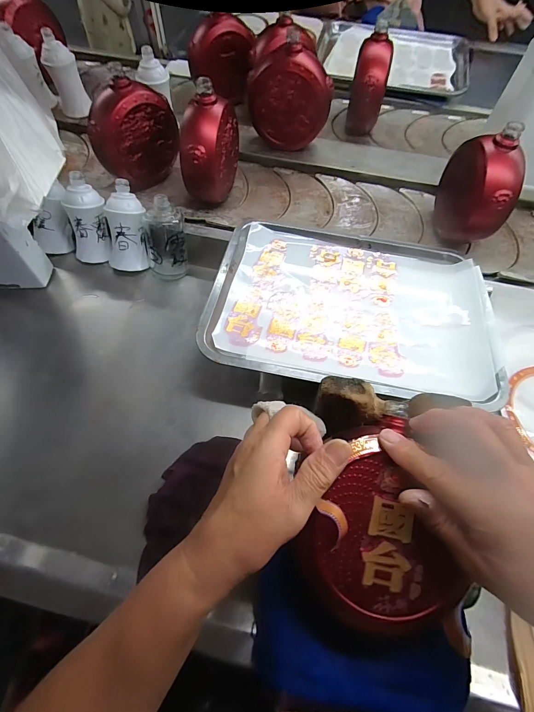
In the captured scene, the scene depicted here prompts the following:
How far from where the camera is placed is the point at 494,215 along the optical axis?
1.472 feet

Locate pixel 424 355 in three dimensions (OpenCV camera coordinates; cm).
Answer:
(18.9, 0.0, 39.6)

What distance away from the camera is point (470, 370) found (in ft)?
1.238

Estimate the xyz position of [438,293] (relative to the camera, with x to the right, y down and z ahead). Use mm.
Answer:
(229, -84, 439)

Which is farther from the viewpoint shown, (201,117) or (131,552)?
(201,117)

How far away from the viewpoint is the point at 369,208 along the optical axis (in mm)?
575

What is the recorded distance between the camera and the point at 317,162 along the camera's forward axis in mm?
617

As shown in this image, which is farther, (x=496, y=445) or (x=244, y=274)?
(x=244, y=274)

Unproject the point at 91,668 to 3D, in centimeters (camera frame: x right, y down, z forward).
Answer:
(-10.8, 19.2, 20.3)

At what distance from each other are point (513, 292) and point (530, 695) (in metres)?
0.434

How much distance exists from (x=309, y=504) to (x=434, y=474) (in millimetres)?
82

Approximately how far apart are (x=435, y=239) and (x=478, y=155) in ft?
0.433

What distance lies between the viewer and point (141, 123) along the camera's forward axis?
49.7 centimetres

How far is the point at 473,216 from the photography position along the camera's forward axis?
461 millimetres

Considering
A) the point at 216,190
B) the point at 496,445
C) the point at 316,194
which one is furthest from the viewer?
the point at 316,194

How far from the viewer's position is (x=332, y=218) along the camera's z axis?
559 millimetres

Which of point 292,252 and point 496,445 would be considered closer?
point 496,445

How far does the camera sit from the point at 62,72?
599 millimetres

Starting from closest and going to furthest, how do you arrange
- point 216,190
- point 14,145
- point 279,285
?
point 14,145, point 279,285, point 216,190

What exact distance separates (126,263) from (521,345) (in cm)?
57.6

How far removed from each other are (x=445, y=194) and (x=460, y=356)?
11.54 inches

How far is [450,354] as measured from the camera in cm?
39.1

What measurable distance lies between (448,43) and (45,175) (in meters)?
1.009
